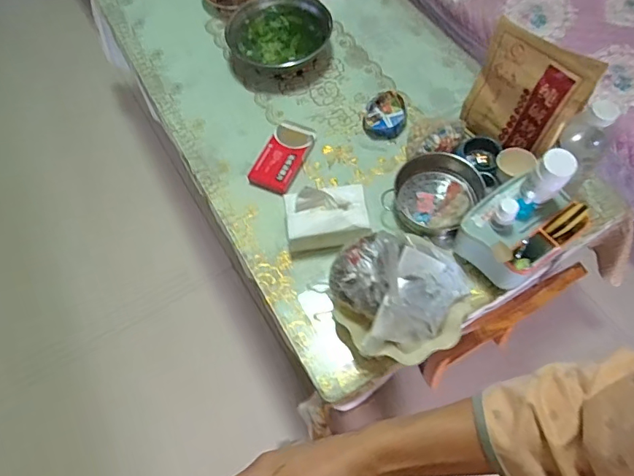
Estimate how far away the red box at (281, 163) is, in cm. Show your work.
Edge pixels: (301, 126), (264, 189)
Physical span ~ 15.5 cm
Span in pixels = sqrt((301 - 264)**2 + (189 - 126)**2) = 73 px
Focal length ~ 470 px
Distance = focal length * physical span / span in pixels = 470 * 15.5 / 73 = 99.8 cm
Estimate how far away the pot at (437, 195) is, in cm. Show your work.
Edge pixels: (388, 191), (487, 191)
Physical span ~ 19.2 cm
Span in pixels = 487 - 388 = 99 px
Distance = focal length * physical span / span in pixels = 470 * 19.2 / 99 = 91.2 cm
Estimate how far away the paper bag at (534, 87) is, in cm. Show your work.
Edge pixels: (552, 43), (505, 147)
Physical span ~ 21.1 cm
Span in pixels = sqrt((552 - 505)**2 + (147 - 43)**2) = 114 px
Distance = focal length * physical span / span in pixels = 470 * 21.1 / 114 = 87.0 cm
